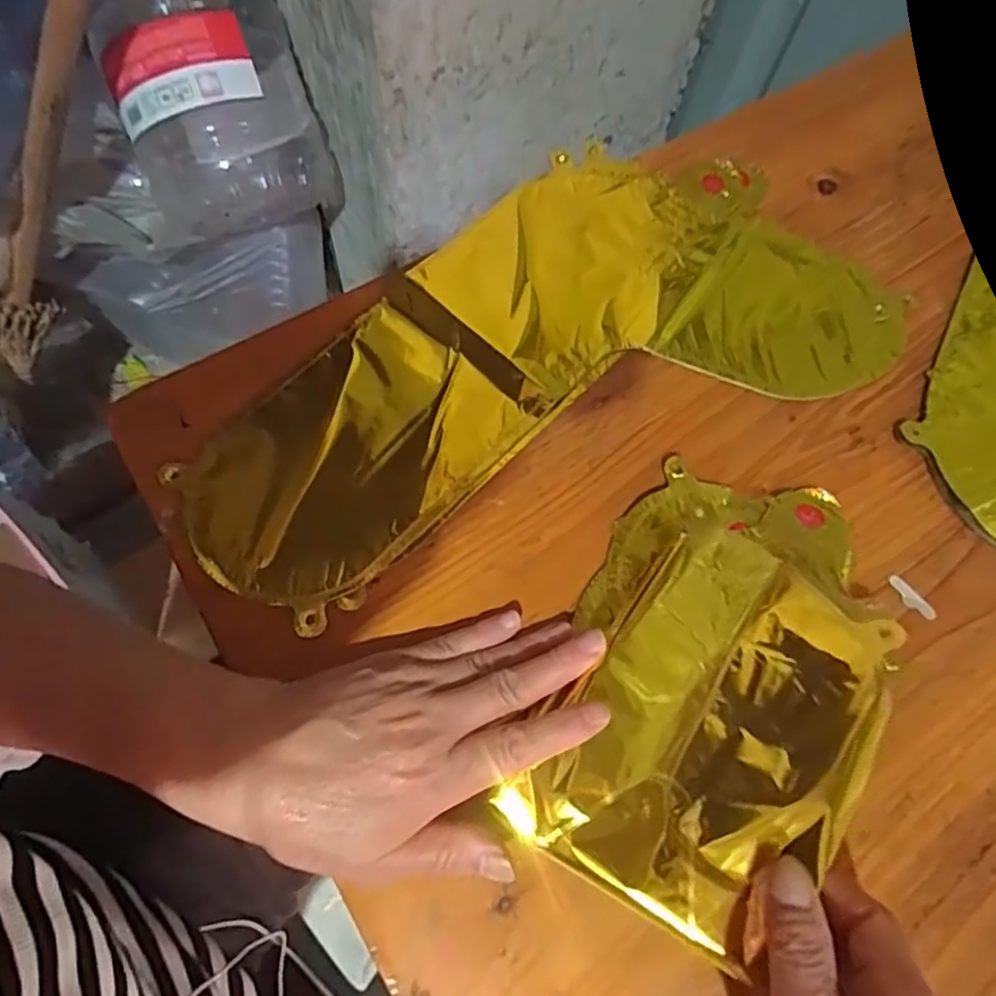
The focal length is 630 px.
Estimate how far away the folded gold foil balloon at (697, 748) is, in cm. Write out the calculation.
Endpoints: (820, 488), (635, 909)
Physical size ~ 21.8 cm
Size in the image = sqrt((820 - 635)**2 + (909 - 488)**2) = 460 px
Depth = focal length * physical size / size in the image = 630 * 21.8 / 460 = 29.9 cm
